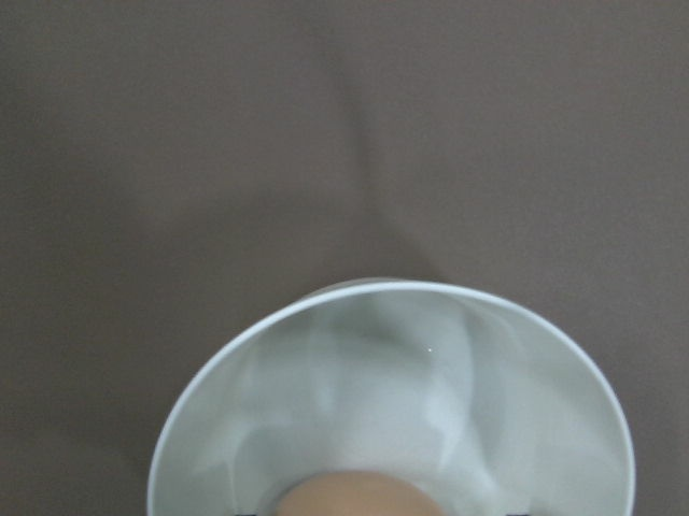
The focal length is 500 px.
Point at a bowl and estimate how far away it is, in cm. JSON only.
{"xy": [215, 375], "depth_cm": 14.5}
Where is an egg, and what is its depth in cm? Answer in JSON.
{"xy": [354, 499], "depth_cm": 14.6}
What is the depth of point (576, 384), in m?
0.14
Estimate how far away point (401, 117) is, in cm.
14.6
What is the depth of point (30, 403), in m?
0.16
